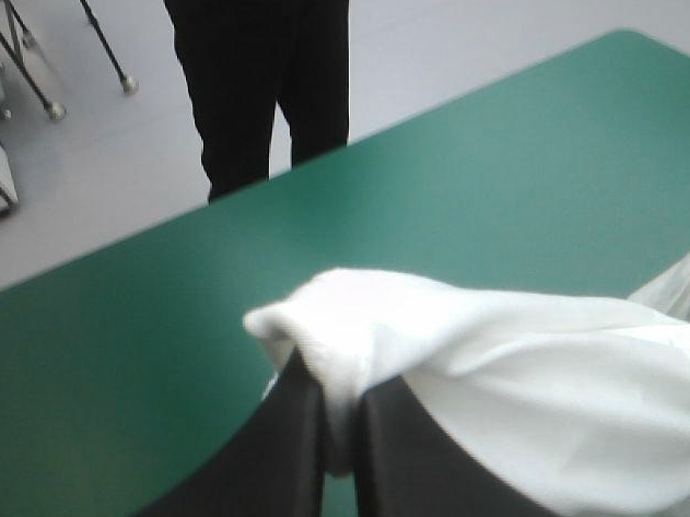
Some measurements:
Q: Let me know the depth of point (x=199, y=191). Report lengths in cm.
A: roughly 207.3 cm
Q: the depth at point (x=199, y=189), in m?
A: roughly 2.078 m
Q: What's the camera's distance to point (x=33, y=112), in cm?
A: roughly 263.4 cm
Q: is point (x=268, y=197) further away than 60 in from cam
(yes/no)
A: no
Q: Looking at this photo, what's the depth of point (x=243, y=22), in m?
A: roughly 0.895 m
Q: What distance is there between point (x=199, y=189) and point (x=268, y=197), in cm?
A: roughly 140.6 cm
